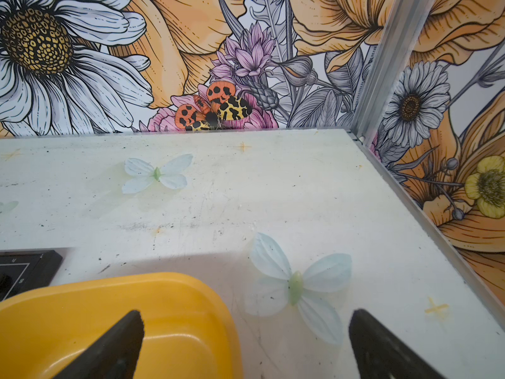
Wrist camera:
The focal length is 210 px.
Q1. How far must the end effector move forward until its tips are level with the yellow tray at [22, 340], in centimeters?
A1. The yellow tray at [22, 340]: 2.3 cm.

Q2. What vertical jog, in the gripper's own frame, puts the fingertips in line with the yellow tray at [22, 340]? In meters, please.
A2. It's 0.048 m down.

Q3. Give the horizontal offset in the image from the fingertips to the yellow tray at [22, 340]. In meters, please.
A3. About 0.142 m left, I think.

